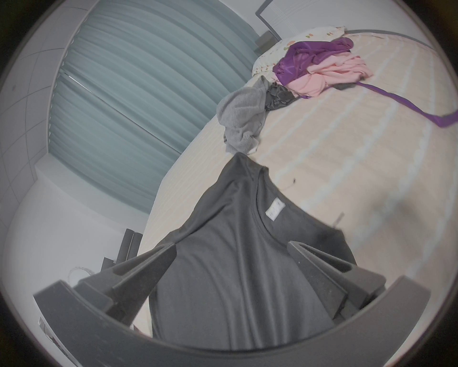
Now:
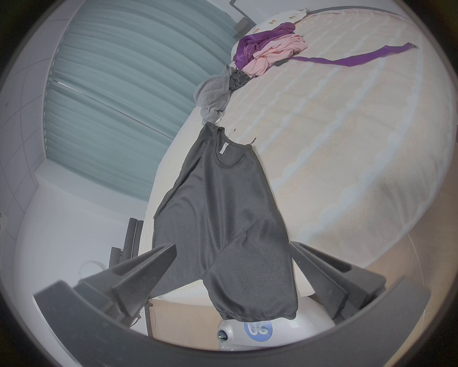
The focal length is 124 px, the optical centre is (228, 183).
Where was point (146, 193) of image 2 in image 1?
[146, 205]
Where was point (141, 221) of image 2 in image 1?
[138, 234]
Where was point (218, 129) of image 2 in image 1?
[260, 170]
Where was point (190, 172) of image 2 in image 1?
[208, 221]
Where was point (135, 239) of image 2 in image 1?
[130, 252]
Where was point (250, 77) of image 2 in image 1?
[295, 97]
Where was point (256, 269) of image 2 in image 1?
out of view
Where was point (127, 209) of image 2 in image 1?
[124, 220]
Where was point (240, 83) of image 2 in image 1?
[281, 102]
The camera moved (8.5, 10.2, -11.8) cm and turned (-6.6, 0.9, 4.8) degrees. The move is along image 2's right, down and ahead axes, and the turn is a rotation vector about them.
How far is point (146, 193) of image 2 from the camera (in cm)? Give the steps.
Match in image 1: (146, 205)
Lens distortion: too large to triangulate
Depth by eye ≈ 226.2 cm
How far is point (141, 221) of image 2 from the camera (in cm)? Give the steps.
Match in image 1: (138, 234)
Lens distortion: too large to triangulate
Depth by eye ≈ 208.8 cm
